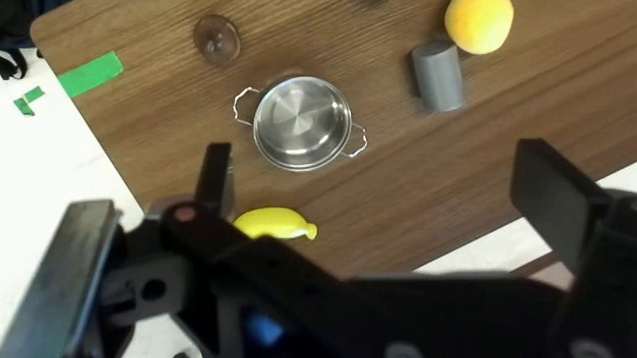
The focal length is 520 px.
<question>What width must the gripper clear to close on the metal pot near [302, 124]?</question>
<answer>Just about 10.1 centimeters.</answer>
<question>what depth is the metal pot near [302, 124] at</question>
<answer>Roughly 54.1 centimeters.</answer>
